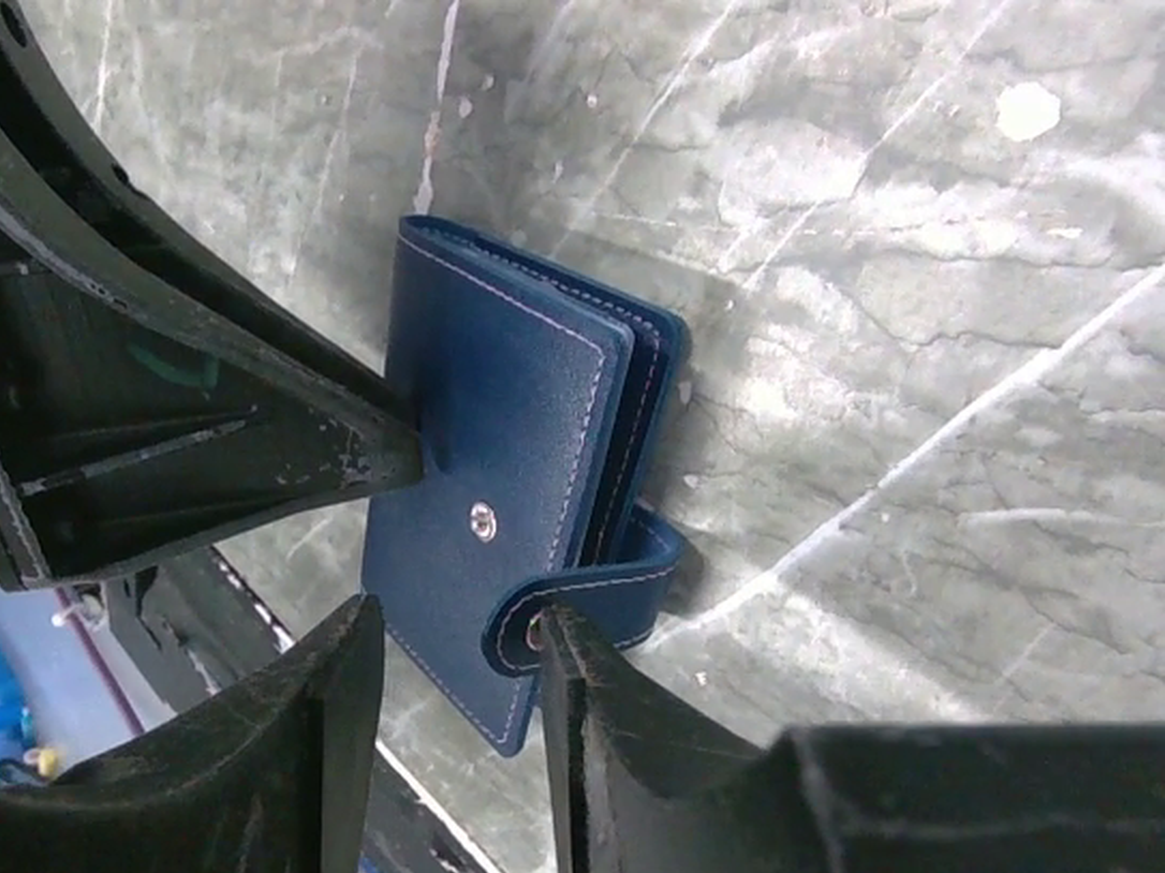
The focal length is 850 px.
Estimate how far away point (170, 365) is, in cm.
16.0
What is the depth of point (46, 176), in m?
0.158
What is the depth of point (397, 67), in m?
0.196
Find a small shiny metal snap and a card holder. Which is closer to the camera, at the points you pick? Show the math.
Small shiny metal snap: at (481, 515), depth ≈ 18.6 cm
Card holder: at (533, 370), depth ≈ 16.2 cm
Depths: 16.2 < 18.6
Closer: card holder
